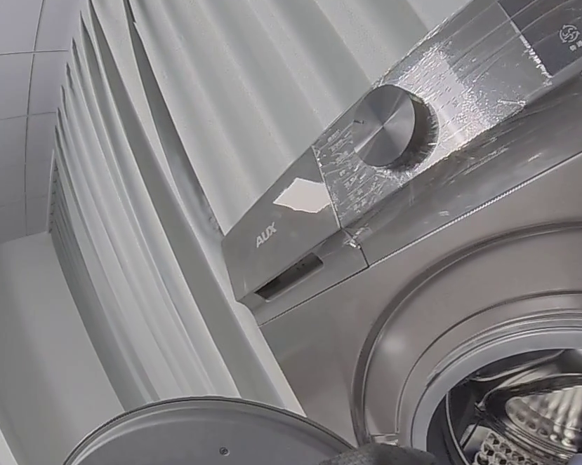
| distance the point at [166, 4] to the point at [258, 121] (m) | 0.8 |
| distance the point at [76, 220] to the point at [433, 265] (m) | 3.1 |
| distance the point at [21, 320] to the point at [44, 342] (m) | 0.4 |
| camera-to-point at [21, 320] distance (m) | 3.5 |
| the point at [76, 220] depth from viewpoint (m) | 2.8 |
